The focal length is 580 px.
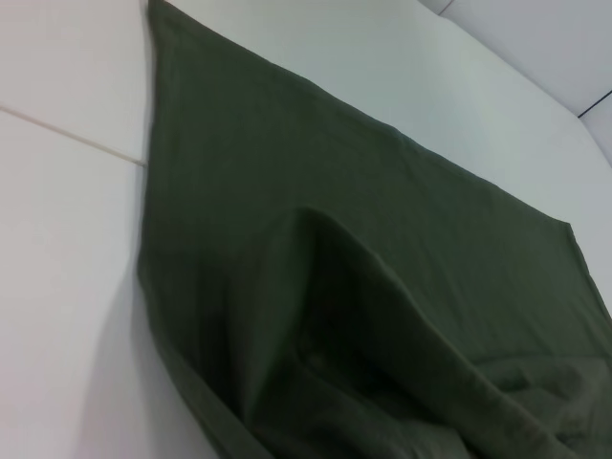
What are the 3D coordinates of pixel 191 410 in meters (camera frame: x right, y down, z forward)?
(-0.046, 0.076, 0.250)

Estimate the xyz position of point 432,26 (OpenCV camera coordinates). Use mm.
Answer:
(188, -293, 830)

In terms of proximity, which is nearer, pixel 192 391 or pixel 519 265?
pixel 192 391

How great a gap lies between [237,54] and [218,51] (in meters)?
0.020

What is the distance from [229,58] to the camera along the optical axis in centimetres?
42.9

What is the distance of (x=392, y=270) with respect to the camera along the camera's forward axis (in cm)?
40.7

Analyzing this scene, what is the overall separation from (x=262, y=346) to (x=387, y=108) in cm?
35.1

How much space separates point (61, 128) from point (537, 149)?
680 mm

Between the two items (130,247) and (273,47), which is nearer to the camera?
(130,247)

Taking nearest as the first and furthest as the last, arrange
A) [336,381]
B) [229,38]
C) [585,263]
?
[336,381], [229,38], [585,263]

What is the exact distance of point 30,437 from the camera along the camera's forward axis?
0.206 meters

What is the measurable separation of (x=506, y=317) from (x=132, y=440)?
0.331 meters

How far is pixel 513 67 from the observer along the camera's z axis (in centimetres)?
99.2

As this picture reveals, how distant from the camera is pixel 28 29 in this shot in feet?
1.063

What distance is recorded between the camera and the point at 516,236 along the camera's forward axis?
0.573m

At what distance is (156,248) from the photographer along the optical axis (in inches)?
11.26

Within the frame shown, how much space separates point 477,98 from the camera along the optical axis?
2.529ft

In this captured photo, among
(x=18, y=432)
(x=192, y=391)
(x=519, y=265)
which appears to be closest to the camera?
(x=18, y=432)

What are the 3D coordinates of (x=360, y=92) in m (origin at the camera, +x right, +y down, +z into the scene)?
(0.058, -0.133, 0.551)

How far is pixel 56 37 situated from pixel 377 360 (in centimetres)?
25.6

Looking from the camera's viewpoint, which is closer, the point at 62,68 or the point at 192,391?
the point at 192,391

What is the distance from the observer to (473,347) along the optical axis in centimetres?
41.2

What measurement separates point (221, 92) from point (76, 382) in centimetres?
23.4
